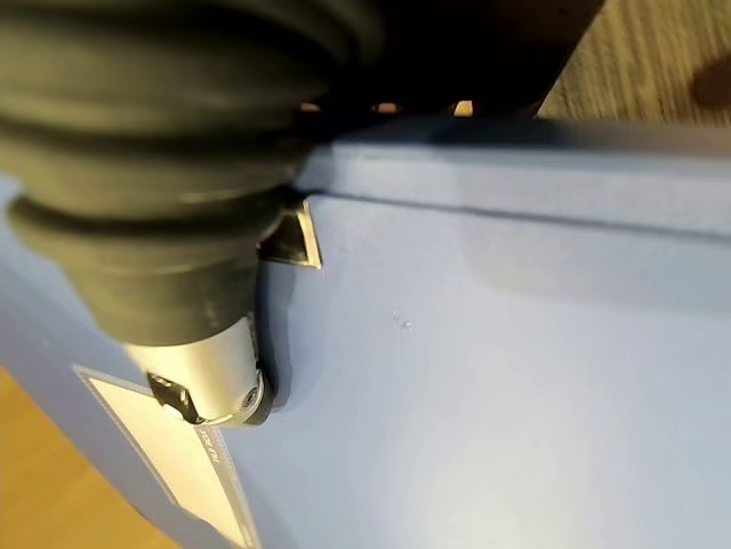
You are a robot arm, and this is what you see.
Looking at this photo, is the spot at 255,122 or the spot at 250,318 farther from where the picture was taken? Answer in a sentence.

I think the spot at 250,318.

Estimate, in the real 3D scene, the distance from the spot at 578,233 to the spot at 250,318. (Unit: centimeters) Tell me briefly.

Just about 5.6 centimetres.

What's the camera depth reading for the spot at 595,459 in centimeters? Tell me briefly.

Looks like 6.2 centimetres.

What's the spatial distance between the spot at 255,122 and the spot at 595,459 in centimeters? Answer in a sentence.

That's roughly 7.5 centimetres.

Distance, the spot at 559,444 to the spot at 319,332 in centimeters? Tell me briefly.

roughly 4.9 centimetres

